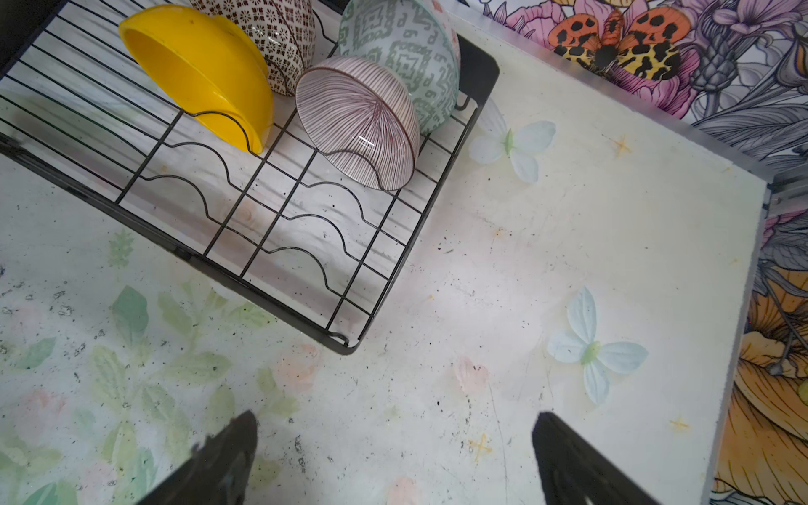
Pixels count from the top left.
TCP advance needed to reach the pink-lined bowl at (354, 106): 23.9cm.
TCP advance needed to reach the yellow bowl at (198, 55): 17.1cm.
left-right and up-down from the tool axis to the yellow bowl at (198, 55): 13.0cm to the left, 12.2cm up.
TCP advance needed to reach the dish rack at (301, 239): 21.0cm.
